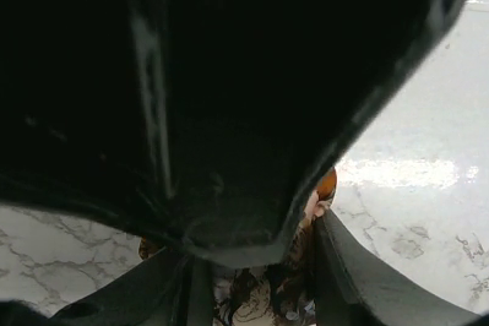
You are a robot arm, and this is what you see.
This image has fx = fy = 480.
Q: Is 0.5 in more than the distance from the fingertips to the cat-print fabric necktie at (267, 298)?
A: no
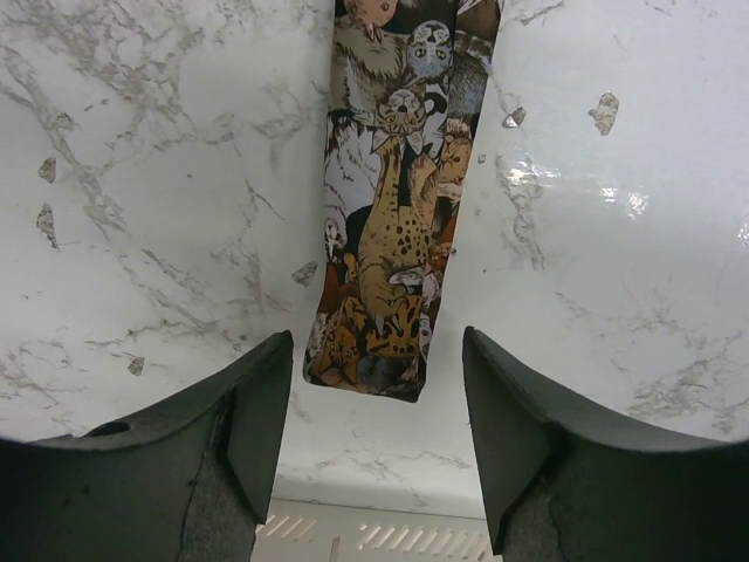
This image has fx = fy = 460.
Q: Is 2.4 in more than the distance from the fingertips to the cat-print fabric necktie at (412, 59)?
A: no
